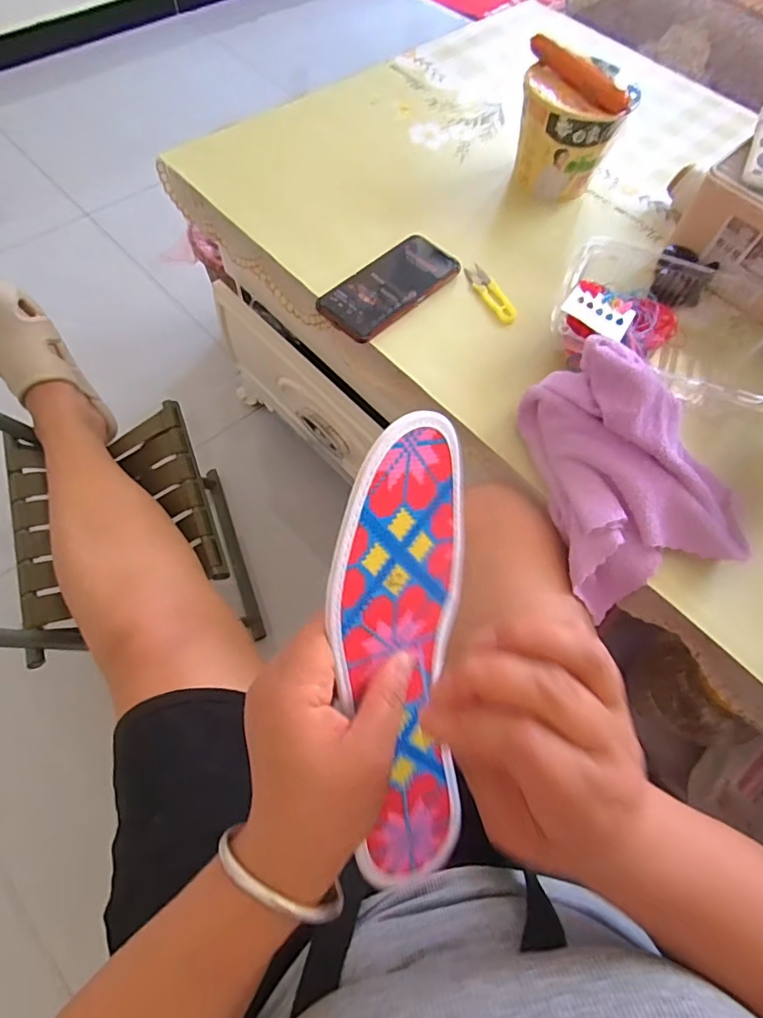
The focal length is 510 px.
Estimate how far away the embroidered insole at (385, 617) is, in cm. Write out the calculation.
Edge pixels: (397, 419), (391, 886)
Physical size across the view ≈ 24.1 cm
Size in the image = √((397 − 391)² + (886 − 419)²) = 467 px
Distance = focal length × physical size ÷ size in the image = 510 × 24.1 ÷ 467 = 26.3 cm
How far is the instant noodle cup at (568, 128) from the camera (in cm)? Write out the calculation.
Edge pixels: (590, 57), (528, 196)
Physical size across the view ≈ 19.0 cm
Size in the image = √((590 − 528)² + (196 − 57)²) = 152 px
Distance = focal length × physical size ÷ size in the image = 510 × 19.0 ÷ 152 = 63.8 cm
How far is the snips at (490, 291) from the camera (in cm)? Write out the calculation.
Edge pixels: (466, 267), (512, 324)
Physical size across the view ≈ 8.4 cm
Size in the image = √((512 − 466)² + (324 − 267)²) = 73 px
Distance = focal length × physical size ÷ size in the image = 510 × 8.4 ÷ 73 = 58.7 cm
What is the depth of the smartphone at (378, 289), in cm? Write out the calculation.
Edge pixels: (334, 327), (440, 248)
Physical size across the view ≈ 14.7 cm
Size in the image = √((440 − 334)² + (327 − 248)²) = 132 px
Distance = focal length × physical size ÷ size in the image = 510 × 14.7 ÷ 132 = 56.8 cm
